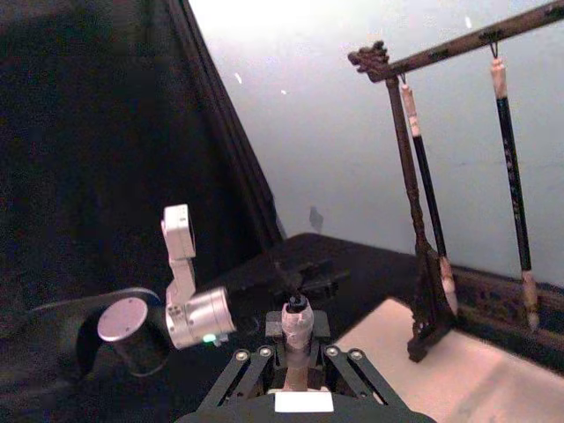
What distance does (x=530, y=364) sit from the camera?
1.206 ft

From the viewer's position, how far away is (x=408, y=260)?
2.132ft

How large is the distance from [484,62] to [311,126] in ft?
1.256

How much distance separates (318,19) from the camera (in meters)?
0.607

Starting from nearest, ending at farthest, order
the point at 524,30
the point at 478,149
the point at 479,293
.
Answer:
the point at 524,30, the point at 479,293, the point at 478,149

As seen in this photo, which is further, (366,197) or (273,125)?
(273,125)

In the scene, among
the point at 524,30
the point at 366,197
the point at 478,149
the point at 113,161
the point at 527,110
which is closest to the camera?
the point at 524,30

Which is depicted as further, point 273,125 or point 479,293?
point 273,125

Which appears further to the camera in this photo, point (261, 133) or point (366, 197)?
point (261, 133)

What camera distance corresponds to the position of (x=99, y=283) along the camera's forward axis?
0.873m

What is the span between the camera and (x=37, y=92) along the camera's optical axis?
2.572 feet

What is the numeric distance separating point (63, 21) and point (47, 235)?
503 millimetres

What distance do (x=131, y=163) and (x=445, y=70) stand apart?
74.8cm

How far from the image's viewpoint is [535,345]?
0.384 meters

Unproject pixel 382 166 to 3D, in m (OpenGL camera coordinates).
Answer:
(0.190, 0.083, -0.640)

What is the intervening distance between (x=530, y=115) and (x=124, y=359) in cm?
55.0

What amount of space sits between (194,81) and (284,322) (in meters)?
0.949

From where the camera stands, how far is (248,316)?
16.59 inches

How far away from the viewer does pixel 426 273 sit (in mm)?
408

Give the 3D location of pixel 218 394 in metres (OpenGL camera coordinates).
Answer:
(-0.019, -0.058, -0.109)

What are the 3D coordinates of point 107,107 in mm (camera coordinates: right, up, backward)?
(-429, 261, -860)

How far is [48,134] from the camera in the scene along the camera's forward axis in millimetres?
799

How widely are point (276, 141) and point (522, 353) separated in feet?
2.234
